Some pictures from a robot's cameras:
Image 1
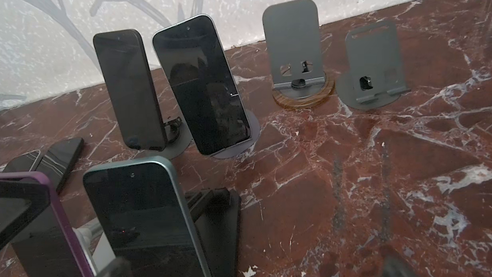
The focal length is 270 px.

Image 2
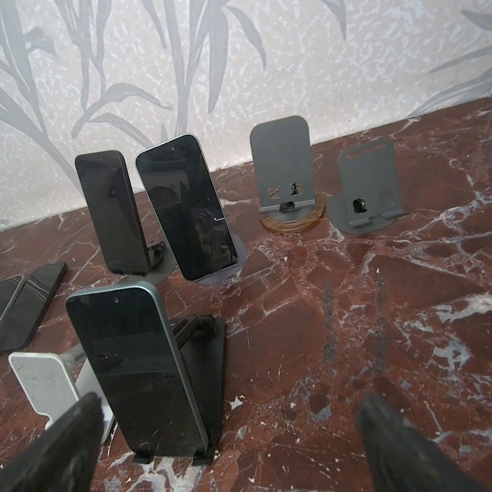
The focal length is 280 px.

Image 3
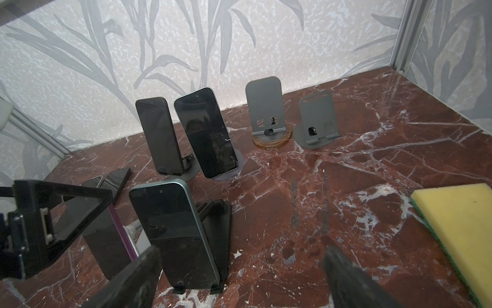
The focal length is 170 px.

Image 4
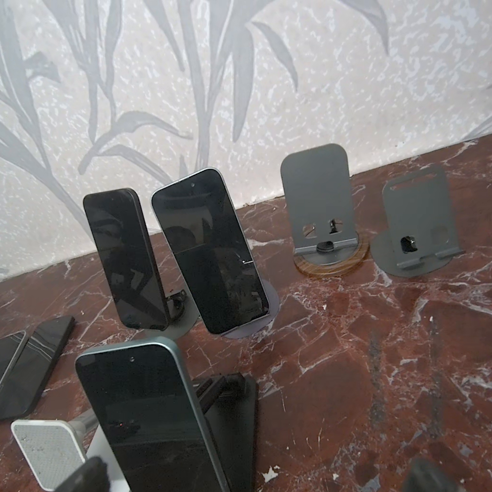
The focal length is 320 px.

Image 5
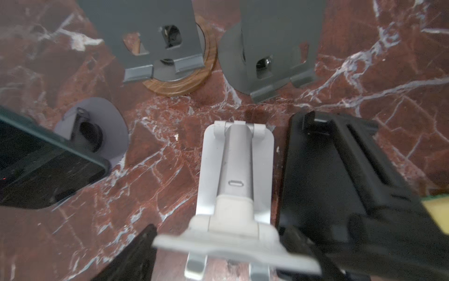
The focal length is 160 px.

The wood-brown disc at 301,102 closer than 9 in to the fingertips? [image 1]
No.
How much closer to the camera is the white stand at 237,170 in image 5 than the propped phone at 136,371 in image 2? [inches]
3.9
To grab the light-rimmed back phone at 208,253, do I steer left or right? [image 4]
left
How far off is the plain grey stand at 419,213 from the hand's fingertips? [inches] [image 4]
11.8
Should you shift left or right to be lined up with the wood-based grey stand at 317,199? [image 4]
right
